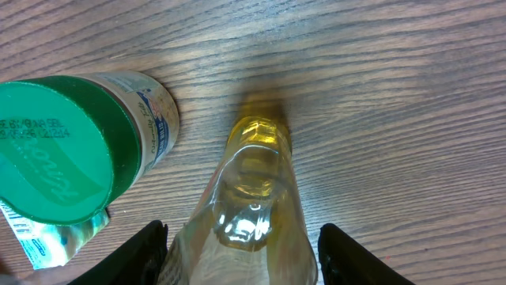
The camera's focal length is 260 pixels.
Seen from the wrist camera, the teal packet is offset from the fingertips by 13.0 cm to the left.
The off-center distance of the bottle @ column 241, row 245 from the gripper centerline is 0.2 cm to the left.
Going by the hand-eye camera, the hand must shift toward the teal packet down.
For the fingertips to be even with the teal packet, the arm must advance 5.1 cm.
